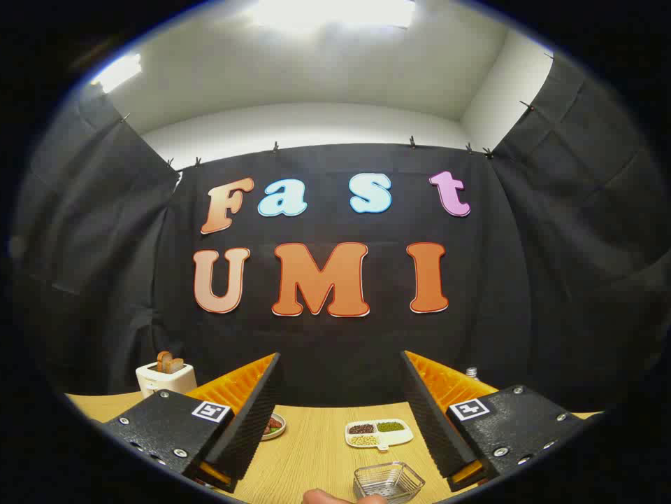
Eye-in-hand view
Question: How much distance separates the camera from the small bowl located at (273, 425) in centimeters?
Answer: 40.5

Question: How far apart are the surface at (254, 263) and the surface at (527, 277) in real space, point to point in centimeters?
Answer: 117.0

Question: Find the depth of the surface at (248, 274). (Unit: centimeters)
Answer: 85.5

Question: Give me the range from the camera to the surface at (396, 430). (Unit: centimeters)
Answer: 36.0

Question: How far from the small bowl located at (273, 425) is the surface at (247, 213) in centimeters?
Answer: 91.5

Question: Say which is nearer to the lens: the surface at (353, 322) or the surface at (302, 157).
Answer: surface at (353, 322)

